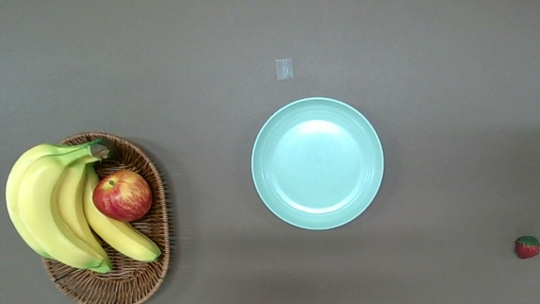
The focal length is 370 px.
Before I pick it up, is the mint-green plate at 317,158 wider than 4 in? Yes
